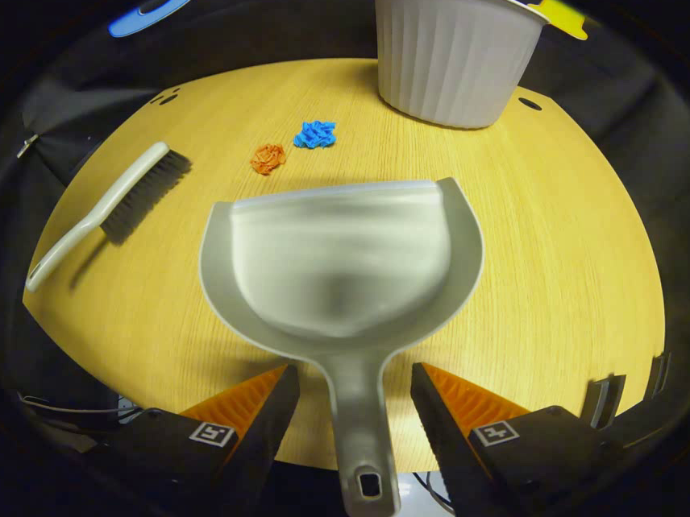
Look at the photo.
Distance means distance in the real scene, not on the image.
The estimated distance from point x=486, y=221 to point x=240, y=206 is 23 cm.
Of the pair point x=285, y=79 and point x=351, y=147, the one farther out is point x=285, y=79.
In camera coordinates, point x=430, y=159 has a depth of 26 cm.
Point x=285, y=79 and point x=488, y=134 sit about 39 cm from each other.
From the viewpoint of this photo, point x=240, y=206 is 21 cm away.
